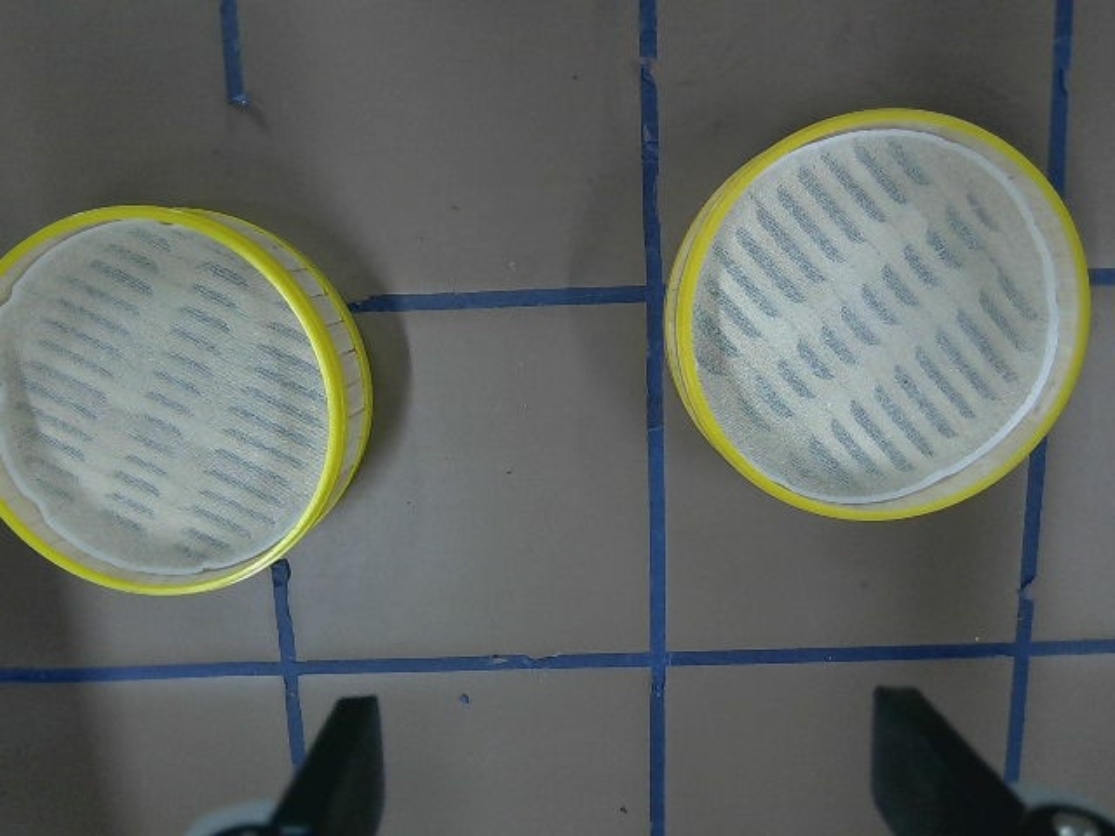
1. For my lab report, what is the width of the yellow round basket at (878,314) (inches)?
8.6
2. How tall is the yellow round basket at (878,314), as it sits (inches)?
2.1
